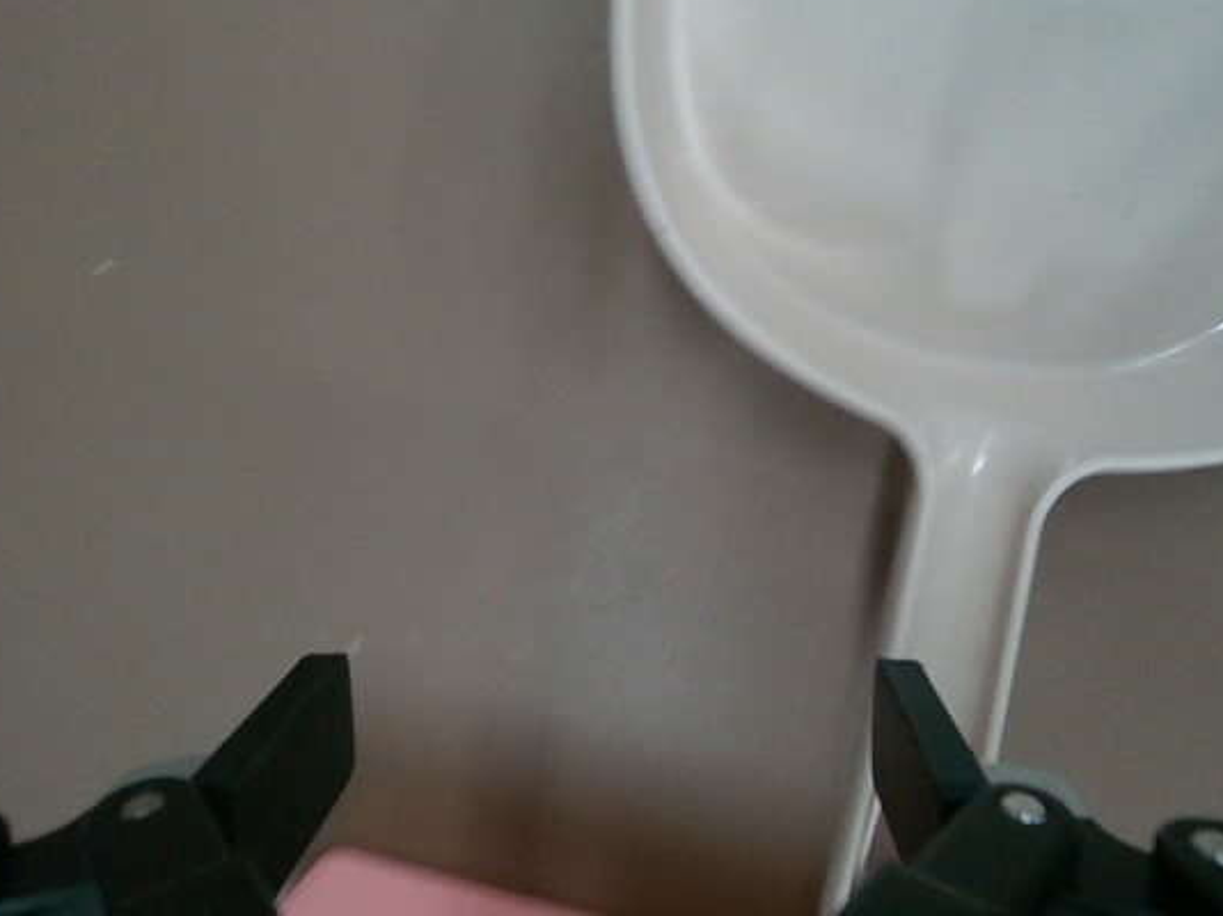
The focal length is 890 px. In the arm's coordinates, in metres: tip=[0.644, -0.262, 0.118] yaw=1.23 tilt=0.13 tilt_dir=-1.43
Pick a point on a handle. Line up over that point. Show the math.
Handle: pixel (960, 571)
Going straight down, the gripper lands at: (680, 511)
Offset right in the picture: about 0.080 m
Offset up in the picture: about -0.001 m
Picture right, in the arm's axes = (cos(yaw), sin(yaw)) = (cos(1.23), sin(1.23)) = (0.334, 0.942)
Picture up, in the arm's axes = (-sin(yaw), cos(yaw)) = (-0.942, 0.334)
Move = offset right * picture right + offset up * picture up = 0.080 * (0.334, 0.942) + (-0.001) * (-0.942, 0.334) = (0.028, 0.075) m
Goal = tip + move = (0.644, -0.262) + (0.028, 0.075) = (0.672, -0.187) m
Length of the move = sqrt(0.028^2 + 0.075^2) = 0.080 m
Lined up already (within 0.02 m)? 0.080 >= 0.02, so no
